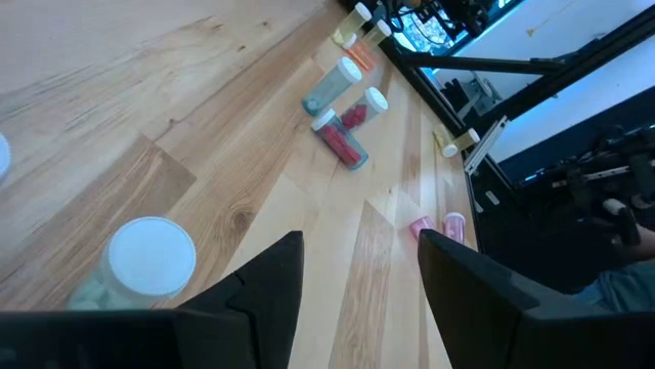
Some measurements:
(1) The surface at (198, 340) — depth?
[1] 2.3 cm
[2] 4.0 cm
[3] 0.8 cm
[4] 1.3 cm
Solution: [2]
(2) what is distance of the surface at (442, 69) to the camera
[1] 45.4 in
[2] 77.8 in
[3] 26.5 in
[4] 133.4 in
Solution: [3]
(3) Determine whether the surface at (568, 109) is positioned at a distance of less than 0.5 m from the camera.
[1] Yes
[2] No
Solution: [2]
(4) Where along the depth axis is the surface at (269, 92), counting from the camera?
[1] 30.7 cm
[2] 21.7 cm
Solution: [1]
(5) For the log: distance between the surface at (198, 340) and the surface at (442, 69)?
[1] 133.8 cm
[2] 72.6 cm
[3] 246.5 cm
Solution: [2]
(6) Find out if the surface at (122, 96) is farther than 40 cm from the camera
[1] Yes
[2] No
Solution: [2]
